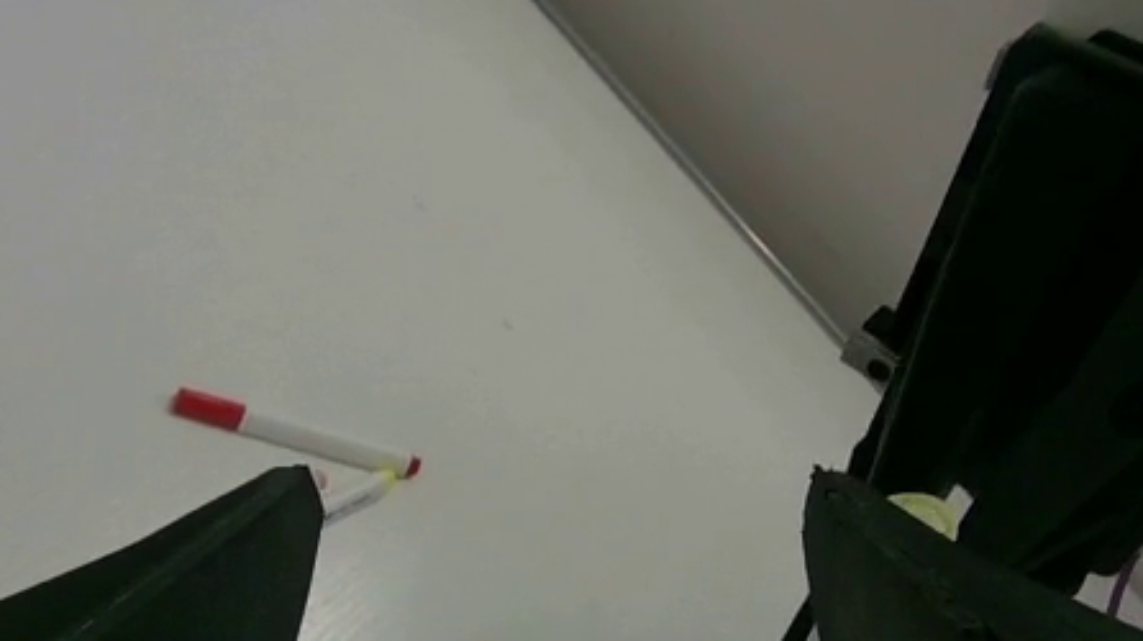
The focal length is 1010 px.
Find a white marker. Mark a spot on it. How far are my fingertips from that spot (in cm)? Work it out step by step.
Where the fingertips would meet: at (550, 493), depth ≈ 14.9 cm
White marker: at (190, 403), depth ≈ 46.3 cm
Ahead = object depth − fingertip depth = 46.3 − 14.9 = 31.4 cm
Right of the fingertips ≈ -18.1 cm
Down from the fingertips ≈ -0.2 cm
Total distance = √(ahead² + right² + down²) = √(31.4² + (-18.1)² + (-0.2)²) = 36.2 cm
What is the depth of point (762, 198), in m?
0.915
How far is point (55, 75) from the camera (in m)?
0.521
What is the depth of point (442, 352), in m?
0.576
